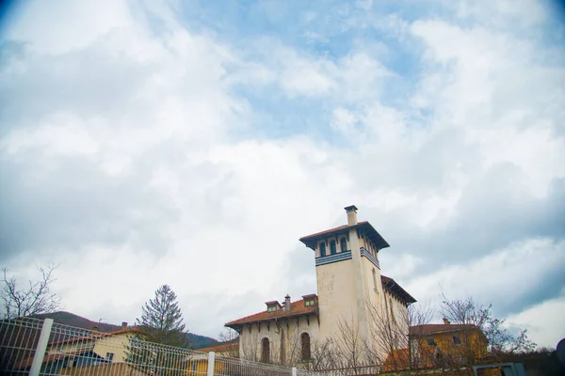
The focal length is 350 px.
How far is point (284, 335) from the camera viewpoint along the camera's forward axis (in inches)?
1080

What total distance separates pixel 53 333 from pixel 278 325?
23610 mm

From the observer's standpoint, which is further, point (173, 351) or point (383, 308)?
point (383, 308)

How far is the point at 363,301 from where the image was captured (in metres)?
25.8

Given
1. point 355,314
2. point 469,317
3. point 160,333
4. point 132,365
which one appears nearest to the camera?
point 132,365

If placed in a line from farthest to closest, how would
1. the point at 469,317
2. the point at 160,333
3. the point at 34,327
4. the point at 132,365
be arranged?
1. the point at 160,333
2. the point at 469,317
3. the point at 132,365
4. the point at 34,327

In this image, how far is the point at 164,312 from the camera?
125 feet

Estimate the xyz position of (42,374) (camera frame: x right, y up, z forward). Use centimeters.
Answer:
(-413, -322, 611)

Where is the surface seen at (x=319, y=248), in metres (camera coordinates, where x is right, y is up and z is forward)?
(3.14, -5.14, 30.02)

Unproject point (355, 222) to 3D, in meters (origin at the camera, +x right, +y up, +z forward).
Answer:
(5.99, -2.82, 29.12)

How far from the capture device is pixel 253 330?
29.1 meters

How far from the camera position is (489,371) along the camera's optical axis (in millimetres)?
14016

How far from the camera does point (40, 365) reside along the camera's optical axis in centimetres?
602

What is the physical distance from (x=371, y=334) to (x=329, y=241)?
7900 mm

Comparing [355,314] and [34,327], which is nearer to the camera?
[34,327]

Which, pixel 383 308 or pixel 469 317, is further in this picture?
pixel 383 308

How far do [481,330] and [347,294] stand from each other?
9498mm

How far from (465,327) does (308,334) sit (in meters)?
12.2

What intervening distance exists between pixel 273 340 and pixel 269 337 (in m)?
0.44

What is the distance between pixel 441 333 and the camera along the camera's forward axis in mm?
31906

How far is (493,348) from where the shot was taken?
21000 mm

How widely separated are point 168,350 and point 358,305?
2018 cm

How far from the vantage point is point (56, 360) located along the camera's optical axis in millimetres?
6383
